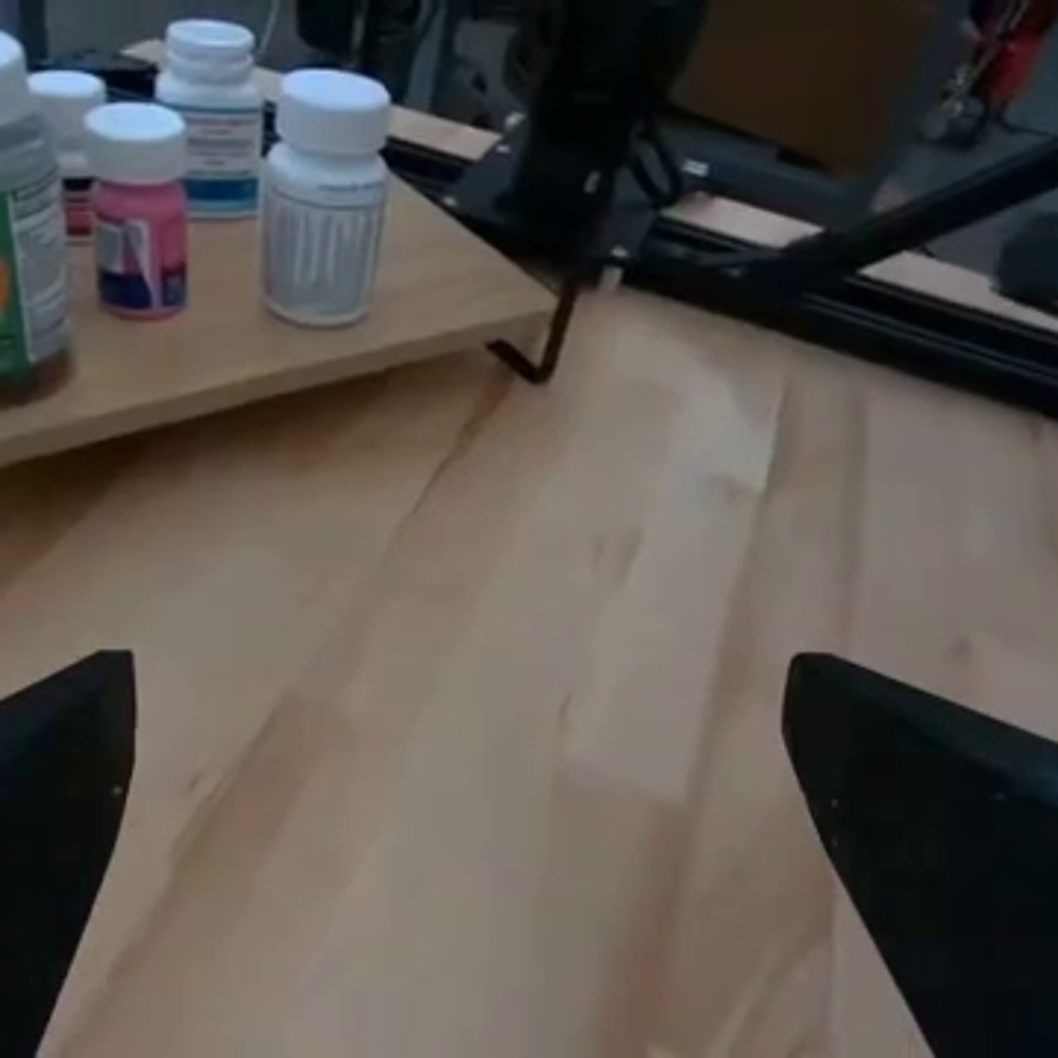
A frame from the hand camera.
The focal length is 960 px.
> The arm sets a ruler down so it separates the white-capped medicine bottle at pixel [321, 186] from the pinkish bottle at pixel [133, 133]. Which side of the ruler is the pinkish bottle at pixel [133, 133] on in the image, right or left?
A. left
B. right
A.
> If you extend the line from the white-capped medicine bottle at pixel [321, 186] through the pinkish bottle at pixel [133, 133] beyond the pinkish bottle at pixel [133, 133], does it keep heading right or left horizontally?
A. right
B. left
B.
